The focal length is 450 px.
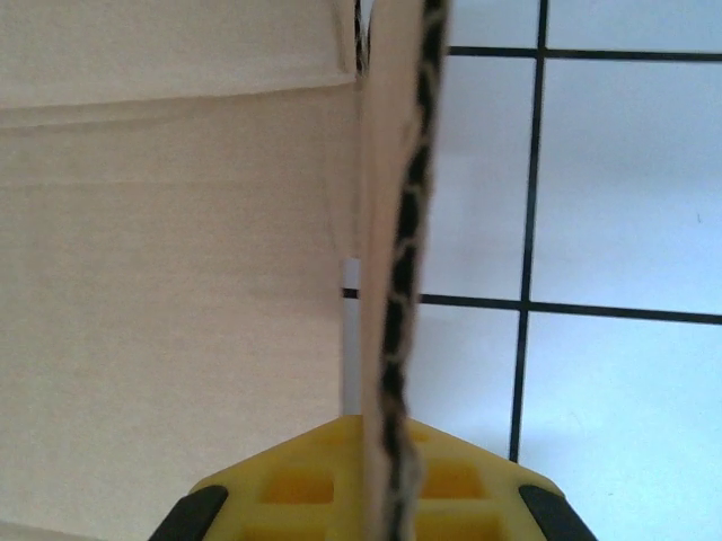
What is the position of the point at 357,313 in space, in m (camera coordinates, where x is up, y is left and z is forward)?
(-0.015, 0.001, 0.179)

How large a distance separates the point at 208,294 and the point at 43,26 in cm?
13.6

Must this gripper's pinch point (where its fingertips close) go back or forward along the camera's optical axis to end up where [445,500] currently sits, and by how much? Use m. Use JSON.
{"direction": "back", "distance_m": 0.034}

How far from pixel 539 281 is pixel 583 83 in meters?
0.079

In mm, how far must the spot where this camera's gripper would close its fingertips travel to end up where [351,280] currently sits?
91

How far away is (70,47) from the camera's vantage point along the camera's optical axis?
18.8 centimetres

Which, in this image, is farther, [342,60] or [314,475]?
[342,60]

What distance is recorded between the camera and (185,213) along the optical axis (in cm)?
18.4

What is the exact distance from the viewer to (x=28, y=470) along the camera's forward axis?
19.2 cm

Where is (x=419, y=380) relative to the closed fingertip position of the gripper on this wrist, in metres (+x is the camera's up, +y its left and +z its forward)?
(-0.008, -0.021, 0.085)

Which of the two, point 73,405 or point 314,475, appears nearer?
point 314,475

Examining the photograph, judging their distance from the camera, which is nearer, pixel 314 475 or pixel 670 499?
pixel 314 475

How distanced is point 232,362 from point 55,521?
0.349 feet

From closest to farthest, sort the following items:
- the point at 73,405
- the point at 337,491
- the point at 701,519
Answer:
the point at 337,491 → the point at 701,519 → the point at 73,405

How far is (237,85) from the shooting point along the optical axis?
0.593 feet

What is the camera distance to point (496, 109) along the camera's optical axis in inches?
6.93

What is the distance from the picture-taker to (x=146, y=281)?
7.33 inches

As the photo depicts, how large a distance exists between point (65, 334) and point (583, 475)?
22.1cm

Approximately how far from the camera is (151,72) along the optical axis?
0.184 metres

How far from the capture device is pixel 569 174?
0.174 metres

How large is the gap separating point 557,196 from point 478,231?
3.3 centimetres

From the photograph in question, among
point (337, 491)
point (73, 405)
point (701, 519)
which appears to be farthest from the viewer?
point (73, 405)

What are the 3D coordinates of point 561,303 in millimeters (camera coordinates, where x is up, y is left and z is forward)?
(-11, -79, 174)

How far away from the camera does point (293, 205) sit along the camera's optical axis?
0.179 meters

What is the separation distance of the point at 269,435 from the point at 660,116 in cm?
20.0

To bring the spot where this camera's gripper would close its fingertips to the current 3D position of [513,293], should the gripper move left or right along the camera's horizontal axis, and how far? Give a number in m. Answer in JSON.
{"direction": "right", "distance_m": 0.058}

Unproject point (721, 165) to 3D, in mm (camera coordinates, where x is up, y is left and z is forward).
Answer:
(42, -138, 169)
